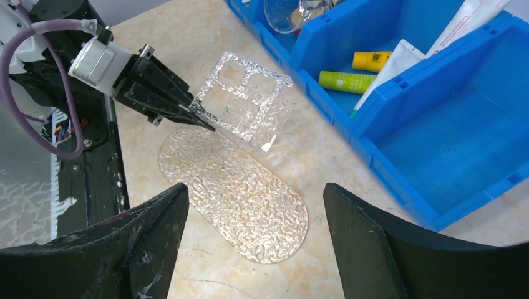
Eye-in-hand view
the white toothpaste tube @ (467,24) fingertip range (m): 0.387
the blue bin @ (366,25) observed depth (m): 0.428
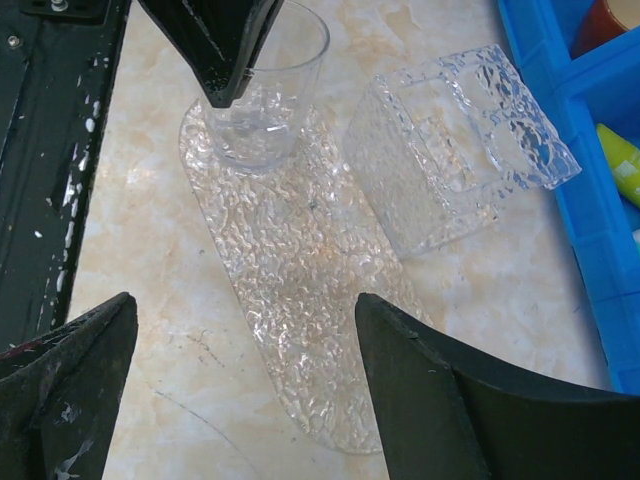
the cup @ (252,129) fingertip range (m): 0.162
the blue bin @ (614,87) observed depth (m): 0.292
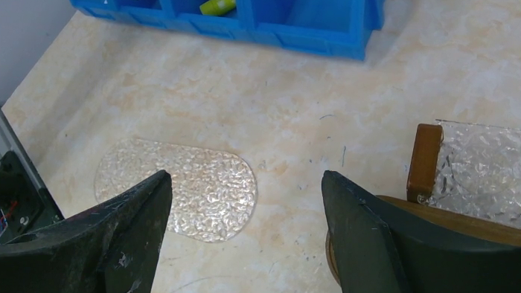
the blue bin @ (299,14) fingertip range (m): 0.373
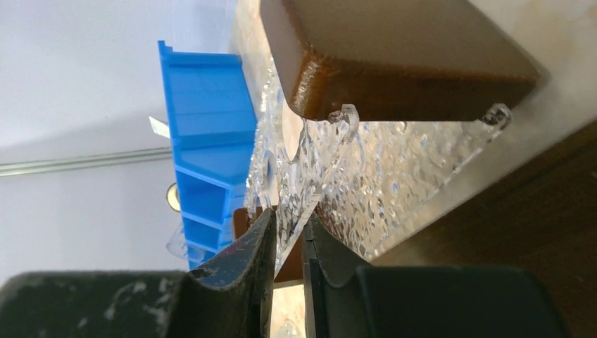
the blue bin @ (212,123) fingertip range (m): 0.271
